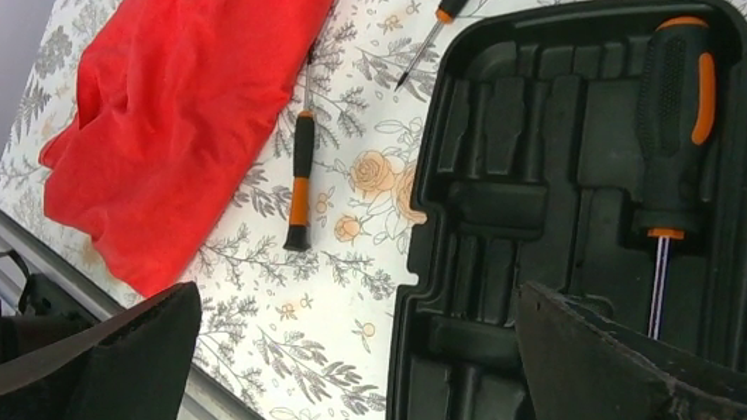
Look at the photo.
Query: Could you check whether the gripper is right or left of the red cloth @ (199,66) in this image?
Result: right
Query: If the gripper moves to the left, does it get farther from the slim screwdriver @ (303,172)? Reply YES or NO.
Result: NO
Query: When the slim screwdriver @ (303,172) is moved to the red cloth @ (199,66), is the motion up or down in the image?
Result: up
